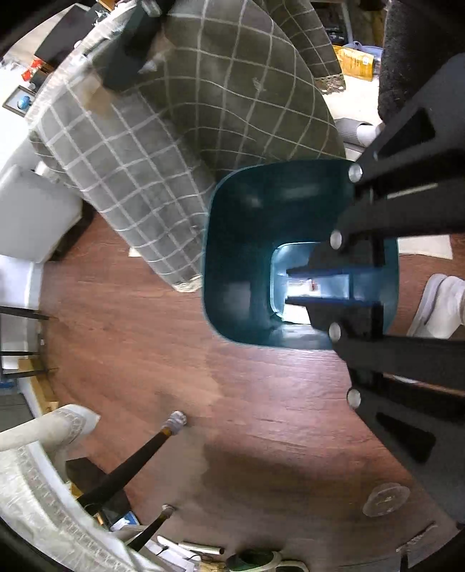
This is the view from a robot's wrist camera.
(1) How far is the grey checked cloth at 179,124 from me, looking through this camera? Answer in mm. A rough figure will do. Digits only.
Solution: 192
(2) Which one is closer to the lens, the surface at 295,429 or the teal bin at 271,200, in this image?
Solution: teal bin at 271,200
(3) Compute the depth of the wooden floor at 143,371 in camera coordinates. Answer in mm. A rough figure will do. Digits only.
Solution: 634
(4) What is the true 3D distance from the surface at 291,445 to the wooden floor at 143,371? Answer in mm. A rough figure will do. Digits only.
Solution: 499
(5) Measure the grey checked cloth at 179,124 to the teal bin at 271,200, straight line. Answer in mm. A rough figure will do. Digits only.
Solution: 190
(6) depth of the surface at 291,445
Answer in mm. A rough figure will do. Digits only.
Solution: 441
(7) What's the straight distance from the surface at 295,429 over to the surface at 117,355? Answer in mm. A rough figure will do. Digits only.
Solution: 636
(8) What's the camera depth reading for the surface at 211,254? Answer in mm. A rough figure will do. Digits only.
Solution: 277
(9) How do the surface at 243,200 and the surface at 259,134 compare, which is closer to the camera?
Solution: surface at 259,134
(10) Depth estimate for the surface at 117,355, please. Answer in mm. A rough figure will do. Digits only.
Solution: 689
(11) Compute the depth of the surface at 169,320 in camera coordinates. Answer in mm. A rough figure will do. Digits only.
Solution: 620
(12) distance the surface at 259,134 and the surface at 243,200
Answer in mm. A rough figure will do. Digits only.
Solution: 112
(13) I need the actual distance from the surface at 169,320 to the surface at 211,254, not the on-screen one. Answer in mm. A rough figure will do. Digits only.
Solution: 406
